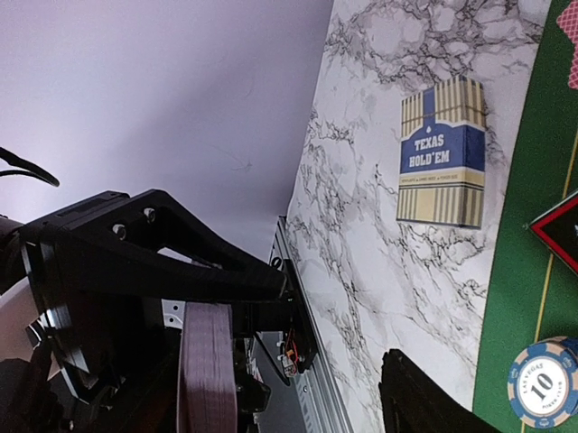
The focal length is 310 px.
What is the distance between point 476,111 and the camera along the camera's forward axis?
15.0cm

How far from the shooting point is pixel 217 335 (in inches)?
3.38

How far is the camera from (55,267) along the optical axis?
0.089 meters

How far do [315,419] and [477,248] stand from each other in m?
0.319

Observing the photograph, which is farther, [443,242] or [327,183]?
[327,183]

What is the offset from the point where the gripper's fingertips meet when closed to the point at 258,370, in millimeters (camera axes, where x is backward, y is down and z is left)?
(-611, 335, 58)

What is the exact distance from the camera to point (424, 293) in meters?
0.199

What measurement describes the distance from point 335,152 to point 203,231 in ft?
0.932

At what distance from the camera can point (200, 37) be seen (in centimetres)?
43.8

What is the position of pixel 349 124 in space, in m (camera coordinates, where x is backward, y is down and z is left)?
(-0.344, -0.103, -0.079)

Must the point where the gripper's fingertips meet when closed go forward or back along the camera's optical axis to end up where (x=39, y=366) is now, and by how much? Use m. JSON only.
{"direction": "back", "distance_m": 0.017}

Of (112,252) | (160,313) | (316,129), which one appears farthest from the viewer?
(316,129)

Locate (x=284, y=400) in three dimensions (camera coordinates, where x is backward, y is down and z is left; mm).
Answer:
(-484, 329, -4)

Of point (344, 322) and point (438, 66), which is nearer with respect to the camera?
point (438, 66)

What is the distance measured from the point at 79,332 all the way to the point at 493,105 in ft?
0.778

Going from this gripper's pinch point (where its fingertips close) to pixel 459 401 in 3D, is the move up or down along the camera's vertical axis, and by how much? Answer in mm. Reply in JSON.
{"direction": "down", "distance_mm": 63}

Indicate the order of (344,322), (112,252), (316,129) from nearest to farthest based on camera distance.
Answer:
(112,252), (344,322), (316,129)

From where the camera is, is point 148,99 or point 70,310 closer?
point 70,310

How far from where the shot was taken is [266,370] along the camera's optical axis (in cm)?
63.1

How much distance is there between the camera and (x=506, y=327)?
0.410ft

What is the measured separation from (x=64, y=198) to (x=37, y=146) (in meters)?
0.124

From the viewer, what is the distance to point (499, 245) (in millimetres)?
138

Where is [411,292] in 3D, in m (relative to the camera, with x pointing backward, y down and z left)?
(-0.213, 0.058, -0.096)

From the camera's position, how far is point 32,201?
521mm

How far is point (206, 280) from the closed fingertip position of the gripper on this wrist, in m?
0.040

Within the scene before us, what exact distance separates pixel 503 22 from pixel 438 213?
0.418 ft

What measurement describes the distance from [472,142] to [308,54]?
0.407m
